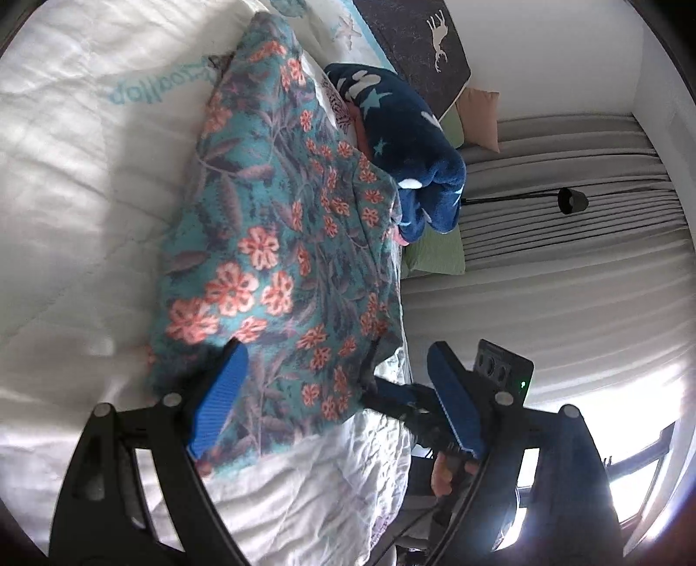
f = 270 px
Along the viewing direction, how far away is pixel (377,453)? Tell me briefly. The distance between the lens and pixel (377,453) is 23.3 centimetres.
Give a pixel on a dark blue star-patterned garment, and its distance along the optical axis in centimeters. If it isn't there, say "absent". (405,144), 29.8 centimetres
Depth to pixel (481,220), please. Tell me briefly. The z-distance from the camera to pixel (481,220) is 120.7 centimetres.
